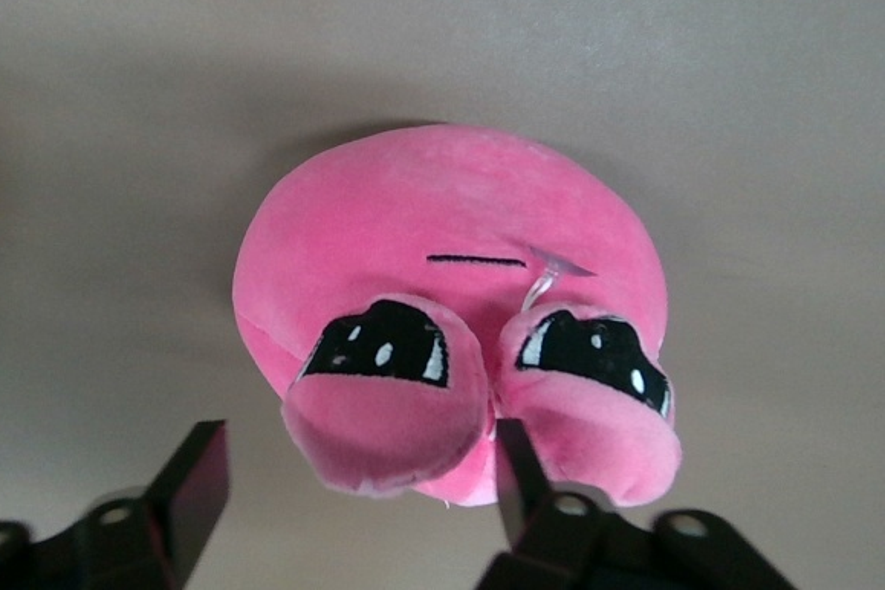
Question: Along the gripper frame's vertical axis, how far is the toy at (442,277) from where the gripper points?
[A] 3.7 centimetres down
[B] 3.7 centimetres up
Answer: [B]

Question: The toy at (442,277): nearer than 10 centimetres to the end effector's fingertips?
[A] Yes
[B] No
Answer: [A]

